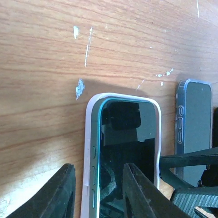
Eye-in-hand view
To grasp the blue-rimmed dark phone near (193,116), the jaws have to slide right.
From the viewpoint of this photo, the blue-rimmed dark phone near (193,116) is 20.5 cm away.
